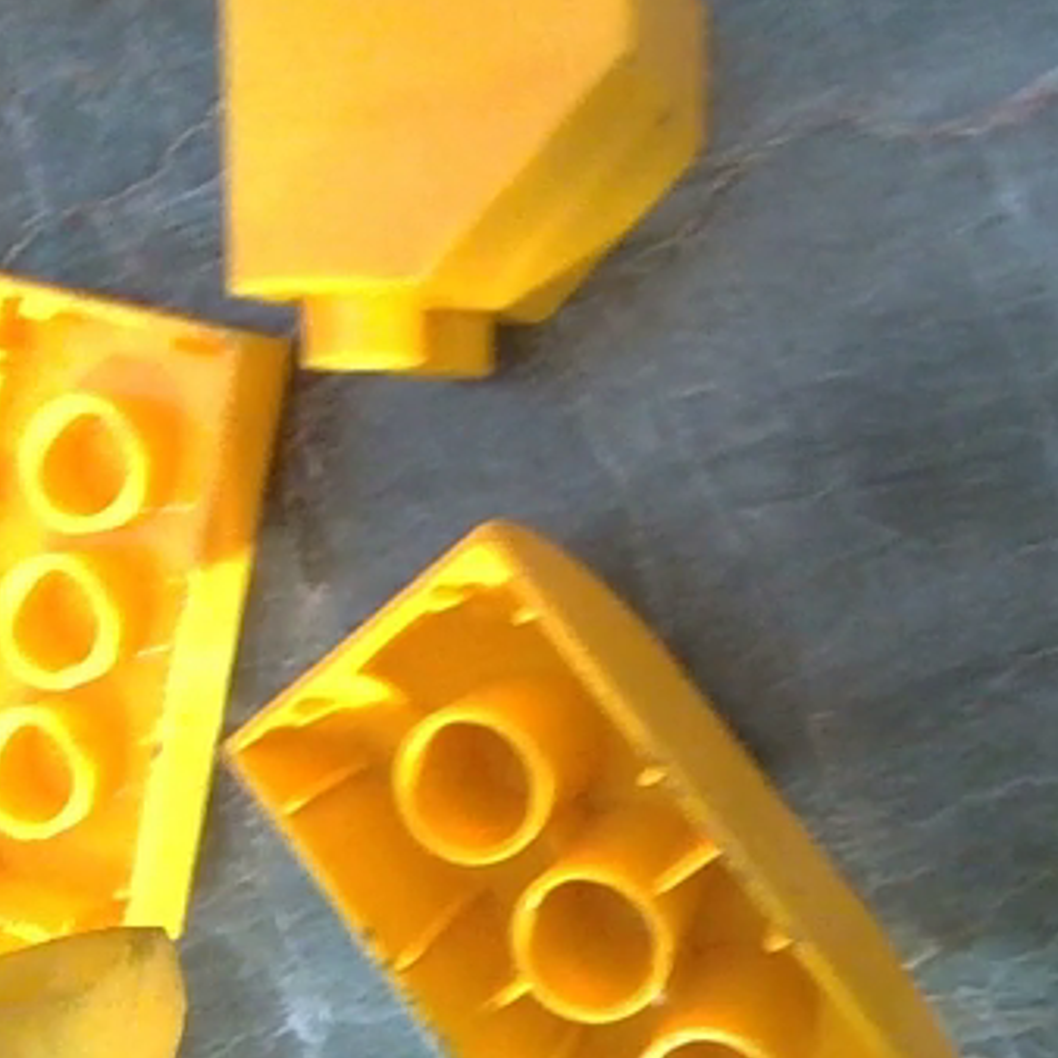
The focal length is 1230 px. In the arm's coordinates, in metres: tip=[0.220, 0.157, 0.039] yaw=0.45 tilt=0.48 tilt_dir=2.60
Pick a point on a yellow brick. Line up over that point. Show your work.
Yellow brick: at (615, 950)
Where the gripper would land: (651, 957)
Gap right in the image: about -0.004 m
Gap up in the image: about 0.000 m
Image right, in the arm's axes = (cos(yaw), sin(yaw)) = (cos(0.45), sin(0.45)) = (0.900, 0.435)
Image up, in the arm's axes = (-sin(yaw), cos(yaw)) = (-0.435, 0.900)
Move = gap right * image right + gap up * image up = -0.004 * (0.900, 0.435) + 0.000 * (-0.435, 0.900) = (-0.004, -0.002) m
Target = tip + move = (0.220, 0.157) + (-0.004, -0.002) = (0.216, 0.155) m
Length of the move = sqrt((-0.004)^2 + (-0.002)^2) = 0.004 m
Lined up already (within 0.02 m)? 0.004 < 0.02, so yes
